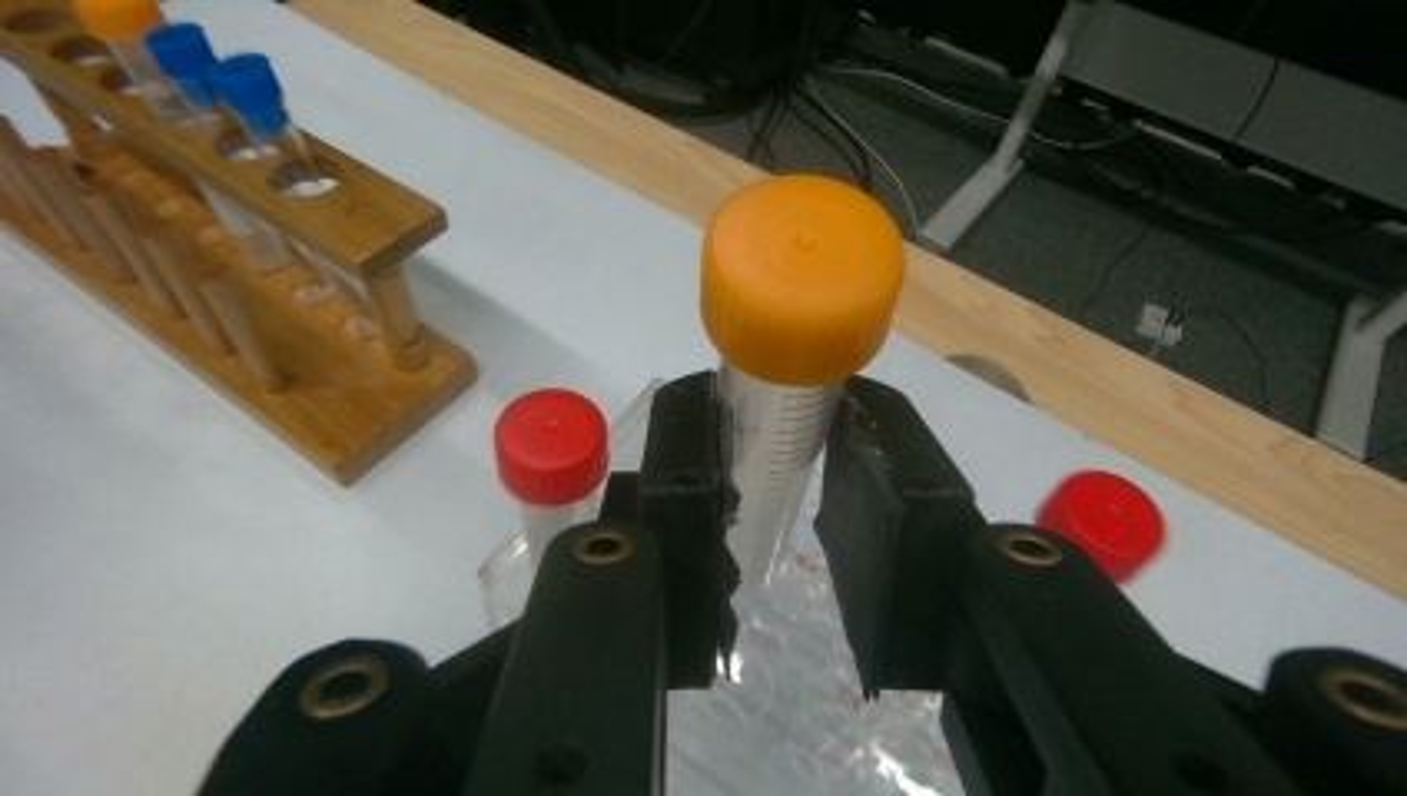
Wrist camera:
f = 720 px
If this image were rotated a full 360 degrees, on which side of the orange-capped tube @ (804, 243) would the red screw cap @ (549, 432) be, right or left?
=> left
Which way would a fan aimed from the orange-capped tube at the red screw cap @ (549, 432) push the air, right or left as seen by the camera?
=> left
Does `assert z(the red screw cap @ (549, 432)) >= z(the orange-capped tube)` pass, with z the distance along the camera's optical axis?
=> yes
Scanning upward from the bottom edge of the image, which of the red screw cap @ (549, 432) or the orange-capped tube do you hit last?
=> the orange-capped tube
